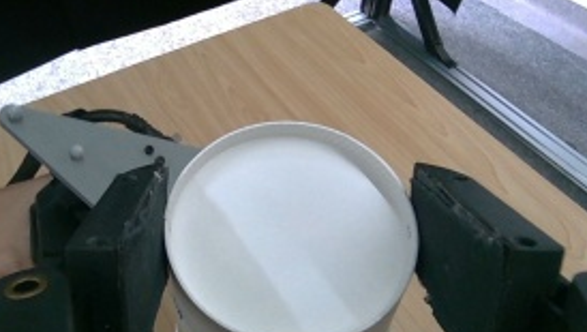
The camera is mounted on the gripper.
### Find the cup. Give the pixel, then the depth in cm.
[288, 268], 8.7cm

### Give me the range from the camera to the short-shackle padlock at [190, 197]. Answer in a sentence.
The camera can't see the short-shackle padlock from here.

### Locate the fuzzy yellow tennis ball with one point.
The camera can't see the fuzzy yellow tennis ball from here.

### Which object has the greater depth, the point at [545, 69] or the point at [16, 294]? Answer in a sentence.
Comparing the point at [545, 69] with the point at [16, 294], the object at greater depth is the point at [545, 69].

